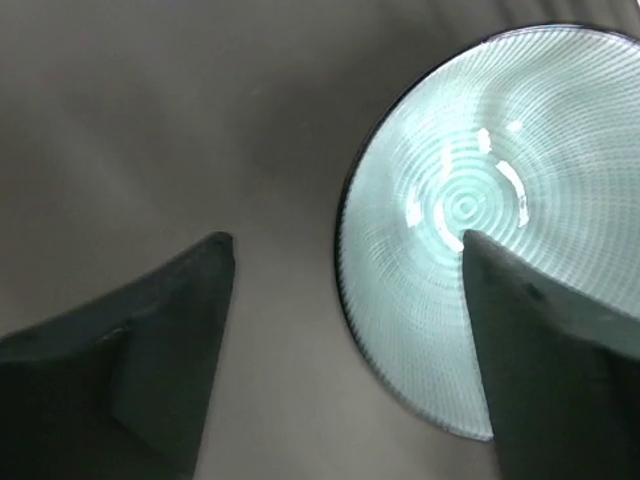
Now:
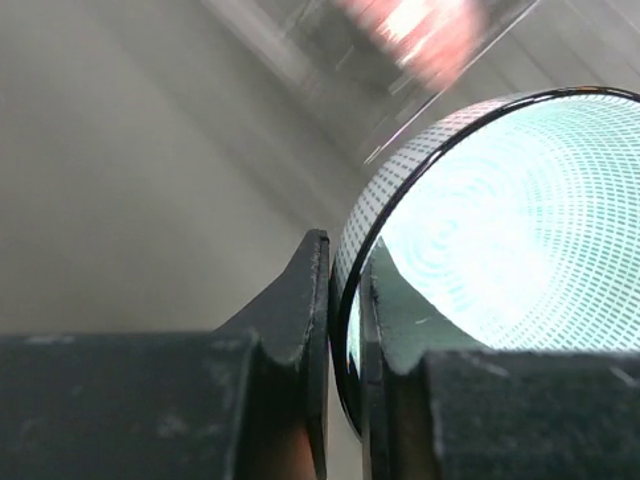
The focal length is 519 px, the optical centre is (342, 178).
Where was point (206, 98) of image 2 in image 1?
out of view
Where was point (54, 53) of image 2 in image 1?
out of view
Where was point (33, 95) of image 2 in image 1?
out of view
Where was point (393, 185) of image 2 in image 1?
moved
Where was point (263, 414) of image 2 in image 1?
on the gripper
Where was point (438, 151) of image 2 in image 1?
moved
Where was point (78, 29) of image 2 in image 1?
out of view
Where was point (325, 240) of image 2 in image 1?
on the gripper
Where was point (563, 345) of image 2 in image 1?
on the gripper
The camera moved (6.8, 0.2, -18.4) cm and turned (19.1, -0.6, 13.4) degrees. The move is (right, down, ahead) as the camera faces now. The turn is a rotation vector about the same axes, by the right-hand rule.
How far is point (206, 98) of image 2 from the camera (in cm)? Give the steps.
Match in image 1: out of view, so can't triangulate
Depth by eye ~ 36.8 cm
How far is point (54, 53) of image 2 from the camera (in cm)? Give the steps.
Match in image 1: out of view, so can't triangulate
Depth by eye ~ 35.9 cm
